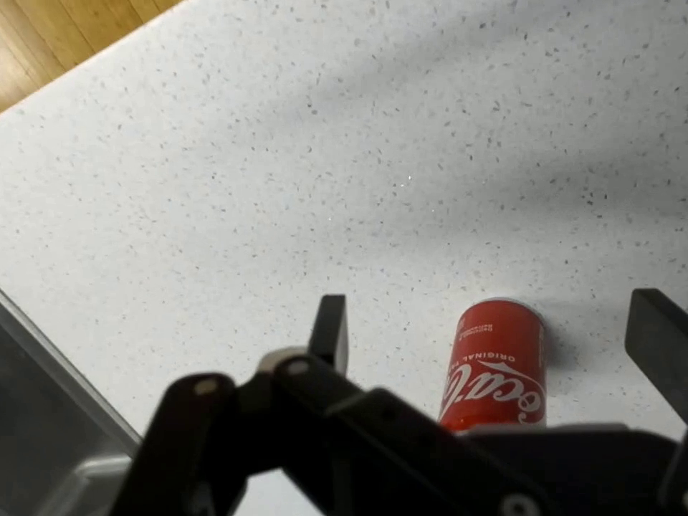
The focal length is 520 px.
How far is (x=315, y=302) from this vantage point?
1.234ft

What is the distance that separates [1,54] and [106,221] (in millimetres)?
1413

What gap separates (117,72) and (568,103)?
25.5 centimetres

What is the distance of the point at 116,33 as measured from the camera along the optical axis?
1.320 meters

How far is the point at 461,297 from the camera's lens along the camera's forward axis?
13.13 inches

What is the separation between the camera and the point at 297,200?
1.086ft

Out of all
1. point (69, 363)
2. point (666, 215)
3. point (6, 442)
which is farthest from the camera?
point (6, 442)

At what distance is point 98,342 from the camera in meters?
0.486

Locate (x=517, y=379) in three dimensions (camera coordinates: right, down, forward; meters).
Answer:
(0.091, 0.064, 0.269)

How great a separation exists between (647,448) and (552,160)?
8.11 inches

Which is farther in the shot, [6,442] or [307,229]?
[6,442]

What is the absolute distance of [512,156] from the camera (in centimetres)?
27.1

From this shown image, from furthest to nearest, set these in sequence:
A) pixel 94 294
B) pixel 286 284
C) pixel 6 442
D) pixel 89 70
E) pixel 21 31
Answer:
pixel 21 31
pixel 6 442
pixel 94 294
pixel 286 284
pixel 89 70

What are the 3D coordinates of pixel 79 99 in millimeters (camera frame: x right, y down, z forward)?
(-163, -98, 339)

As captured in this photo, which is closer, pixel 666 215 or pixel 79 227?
pixel 666 215

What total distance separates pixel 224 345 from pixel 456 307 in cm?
19.9

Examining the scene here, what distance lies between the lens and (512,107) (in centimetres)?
25.7

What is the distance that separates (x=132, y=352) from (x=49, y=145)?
193 millimetres

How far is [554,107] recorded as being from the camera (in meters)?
0.251

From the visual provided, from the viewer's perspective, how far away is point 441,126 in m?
0.274

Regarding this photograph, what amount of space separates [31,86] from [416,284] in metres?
1.550

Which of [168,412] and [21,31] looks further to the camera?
[21,31]

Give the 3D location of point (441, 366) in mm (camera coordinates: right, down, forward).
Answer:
(70, 78, 374)
